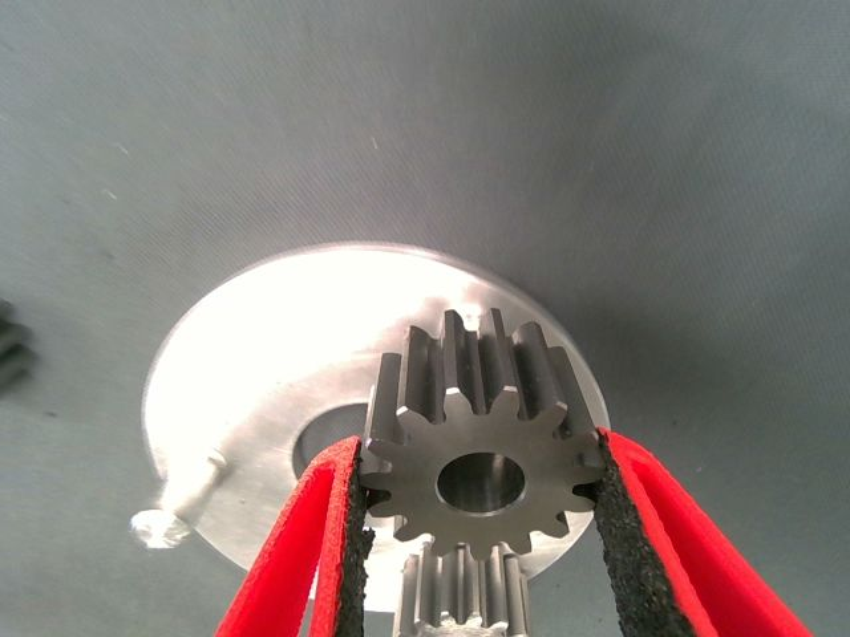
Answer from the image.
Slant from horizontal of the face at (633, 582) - 89 degrees
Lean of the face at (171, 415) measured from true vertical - 83 degrees
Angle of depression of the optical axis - 63 degrees
